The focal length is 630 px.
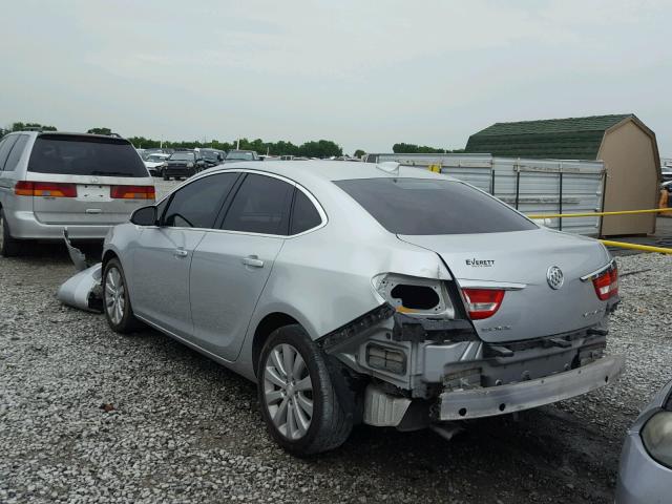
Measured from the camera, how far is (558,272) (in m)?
3.07

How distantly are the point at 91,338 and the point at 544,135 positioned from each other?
623 inches

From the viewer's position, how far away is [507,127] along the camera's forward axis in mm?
20391

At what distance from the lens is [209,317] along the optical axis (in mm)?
4121

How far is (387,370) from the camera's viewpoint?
2848 millimetres

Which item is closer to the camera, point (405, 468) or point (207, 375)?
point (405, 468)

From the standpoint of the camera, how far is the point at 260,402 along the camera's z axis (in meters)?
3.66

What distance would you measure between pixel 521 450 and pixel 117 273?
3.72 meters

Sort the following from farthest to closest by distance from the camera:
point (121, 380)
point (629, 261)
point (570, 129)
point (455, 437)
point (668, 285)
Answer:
point (570, 129), point (629, 261), point (668, 285), point (121, 380), point (455, 437)

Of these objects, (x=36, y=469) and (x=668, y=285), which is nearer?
(x=36, y=469)

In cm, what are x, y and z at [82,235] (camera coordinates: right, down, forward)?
(-346, -22, 856)

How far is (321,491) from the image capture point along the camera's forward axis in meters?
3.12

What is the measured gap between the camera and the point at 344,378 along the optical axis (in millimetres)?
3107

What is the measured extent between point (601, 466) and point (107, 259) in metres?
4.44

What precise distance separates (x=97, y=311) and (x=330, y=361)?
3.96 m

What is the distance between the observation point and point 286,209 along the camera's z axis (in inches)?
147

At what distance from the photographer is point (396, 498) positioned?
121 inches

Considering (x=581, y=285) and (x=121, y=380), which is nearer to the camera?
(x=581, y=285)

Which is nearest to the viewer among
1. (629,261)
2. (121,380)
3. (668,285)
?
(121,380)

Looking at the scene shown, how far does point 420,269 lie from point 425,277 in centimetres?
4

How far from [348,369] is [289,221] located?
1.00 meters

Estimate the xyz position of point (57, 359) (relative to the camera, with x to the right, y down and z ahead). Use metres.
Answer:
(-2.17, 0.84, 4.89)

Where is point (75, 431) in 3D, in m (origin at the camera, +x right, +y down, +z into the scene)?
(-1.53, 1.05, 3.67)
